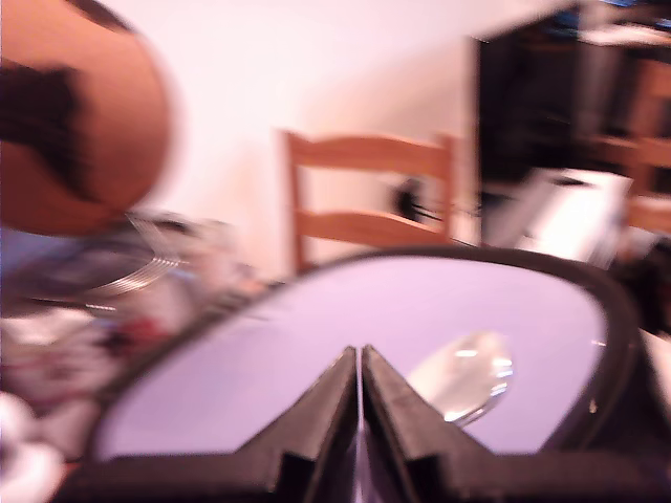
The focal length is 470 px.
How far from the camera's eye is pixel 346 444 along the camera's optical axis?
0.102 metres

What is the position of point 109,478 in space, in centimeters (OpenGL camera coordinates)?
(-2.7, -2.7, -5.5)

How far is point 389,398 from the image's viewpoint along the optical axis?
9.8 cm

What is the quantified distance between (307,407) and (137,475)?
4.4cm

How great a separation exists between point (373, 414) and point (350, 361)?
0.019 meters

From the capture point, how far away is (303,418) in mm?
90

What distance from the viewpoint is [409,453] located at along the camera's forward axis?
77 mm

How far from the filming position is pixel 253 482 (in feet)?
0.177

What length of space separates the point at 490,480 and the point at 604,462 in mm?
14

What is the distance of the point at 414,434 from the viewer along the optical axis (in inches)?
3.29

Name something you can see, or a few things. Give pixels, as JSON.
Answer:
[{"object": "silver oval button", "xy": [461, 375]}]

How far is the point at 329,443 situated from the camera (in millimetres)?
84

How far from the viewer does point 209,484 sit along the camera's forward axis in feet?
0.176

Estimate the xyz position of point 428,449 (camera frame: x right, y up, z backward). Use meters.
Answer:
(0.015, -0.033, -0.079)

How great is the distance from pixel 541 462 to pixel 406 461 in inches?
0.99
